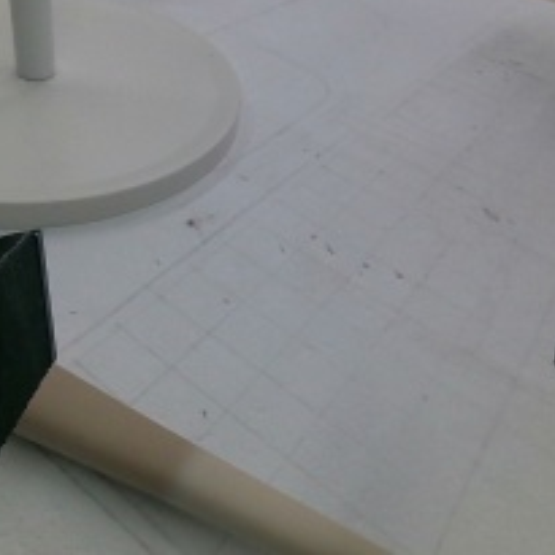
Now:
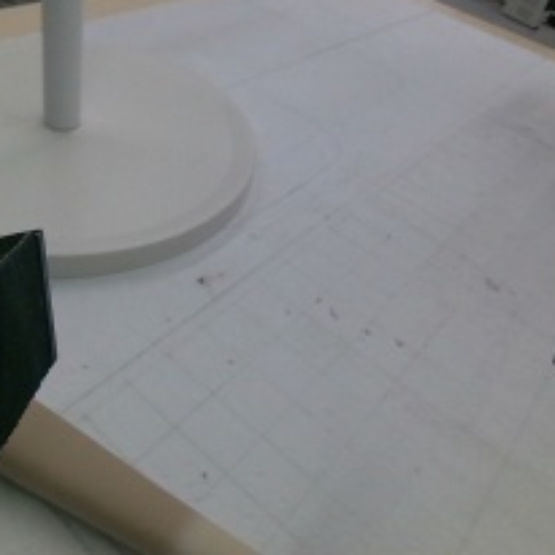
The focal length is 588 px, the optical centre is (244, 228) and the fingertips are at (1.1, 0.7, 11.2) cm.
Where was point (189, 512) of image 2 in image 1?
[191, 450]
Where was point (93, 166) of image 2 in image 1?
[71, 114]
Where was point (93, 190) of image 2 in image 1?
[72, 138]
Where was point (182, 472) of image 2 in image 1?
[181, 411]
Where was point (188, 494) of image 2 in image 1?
[189, 432]
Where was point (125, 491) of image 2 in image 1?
[123, 430]
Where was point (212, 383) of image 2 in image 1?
[208, 322]
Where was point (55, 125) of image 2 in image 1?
[28, 76]
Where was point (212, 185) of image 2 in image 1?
[196, 127]
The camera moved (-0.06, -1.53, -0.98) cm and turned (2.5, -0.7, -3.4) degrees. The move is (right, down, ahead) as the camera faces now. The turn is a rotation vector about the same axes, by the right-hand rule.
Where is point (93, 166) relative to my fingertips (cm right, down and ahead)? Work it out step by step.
Match in image 1: (71, 114)
Lens distortion: small
Without the rotation = (71, 114) rotated by (-2.5, 0.7, 3.4) degrees = (86, 131)
Disparity in y = 131 - 166 = -35 px
Pixels from centre = 131 - 228 = -97 px
Depth = (focal length × move down - pixels from centre × move ahead) / disparity = (588 × (-1.53) - (-97) × (-0.98)) / (-35) = (-899.64 - 95.06) / (-35) = -994.7 / (-35) = 28.4 cm
Right of the camera = (x - centre x) × depth / focal length = (93 - 244) × 28.4 / 588 = -7.3 cm
Down from the camera = (y - centre y) × depth / focal length = (166 - 228) × 28.4 / 588 = -3.0 cm
From the fingertips = (right, down, depth) - fingertips = (-7.3, -3.0, 28.4) - (1.1, 0.7, 11.2) = (-8.4, -3.7, 17.2) cm
Between the fingers? no
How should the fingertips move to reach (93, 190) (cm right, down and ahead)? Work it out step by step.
Match in image 1: (72, 138)
Lens distortion: small
Without the rotation = (72, 138) rotated by (-2.5, 0.7, 3.4) degrees = (86, 155)
Disparity in y = 155 - 190 = -35 px
Pixels from centre = 155 - 228 = -73 px
Depth = (focal length × move down - pixels from centre × move ahead) / disparity = (588 × (-1.53) - (-73) × (-0.98)) / (-35) = (-899.64 - 71.54) / (-35) = -971.18 / (-35) = 27.7 cm
Right of the camera = (x - centre x) × depth / focal length = (93 - 244) × 27.7 / 588 = -7.1 cm
Down from the camera = (y - centre y) × depth / focal length = (190 - 228) × 27.7 / 588 = -1.8 cm
From the fingertips = (right, down, depth) - fingertips = (-7.1, -1.8, 27.7) - (1.1, 0.7, 11.2) = (-8.2, -2.5, 16.5) cm
Between the fingers? no
